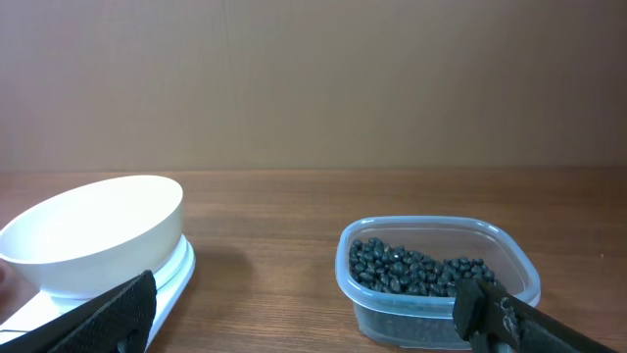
Estimate how far from the lens pixel (451, 312) is. Use a full sentence. Answer: In this image, the depth of pixel (451, 312) is roughly 0.225 meters.
Estimate how far from the lens pixel (608, 255) is. Use a full sentence. Answer: In this image, the depth of pixel (608, 255) is roughly 0.363 meters.
Estimate how far from the lens pixel (364, 144) is. Use a full sentence. Answer: In this image, the depth of pixel (364, 144) is roughly 0.606 meters.
Estimate how far from the lens pixel (512, 196) is. Use a full sentence. Answer: In this image, the depth of pixel (512, 196) is roughly 0.493 meters.
Estimate how far from the lens pixel (139, 233) is. Use a full sentence. Answer: In this image, the depth of pixel (139, 233) is roughly 0.280 meters.
